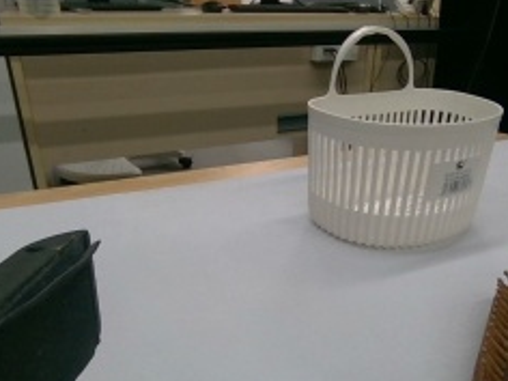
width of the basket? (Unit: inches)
5.6
